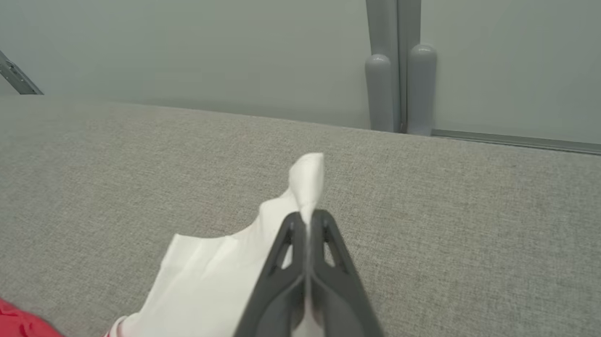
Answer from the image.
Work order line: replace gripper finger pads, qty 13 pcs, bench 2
**So how far is point (547, 3) from point (434, 311)? (in metres) Just the number.**
0.411

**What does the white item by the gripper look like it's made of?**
Fabric, by the look of it.

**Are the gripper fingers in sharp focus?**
No, they're a bit blurry.

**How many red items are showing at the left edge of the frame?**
There is one red item, in the bottom left corner.

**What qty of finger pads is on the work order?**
The work order lists 13 pcs.

